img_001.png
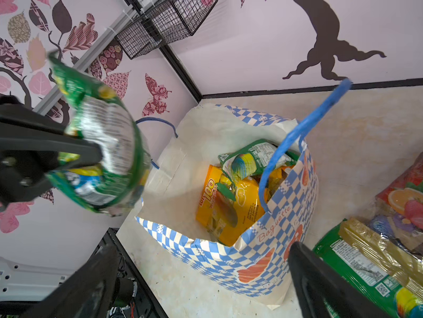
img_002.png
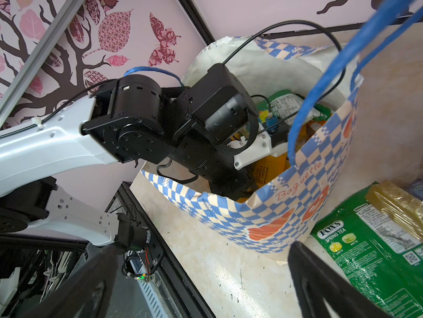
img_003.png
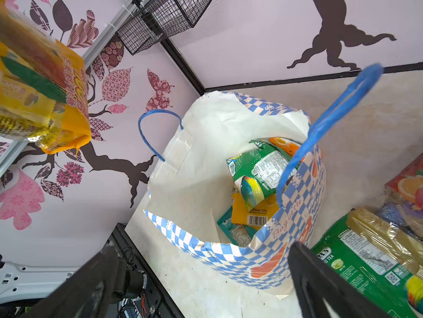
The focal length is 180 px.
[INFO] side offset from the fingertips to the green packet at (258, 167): right by 113mm
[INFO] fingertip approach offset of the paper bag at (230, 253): 62mm
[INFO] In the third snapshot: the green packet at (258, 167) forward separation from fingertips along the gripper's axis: 260mm
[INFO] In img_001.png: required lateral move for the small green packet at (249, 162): right
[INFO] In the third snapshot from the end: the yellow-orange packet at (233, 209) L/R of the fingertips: right
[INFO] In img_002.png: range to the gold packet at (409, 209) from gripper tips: 315mm
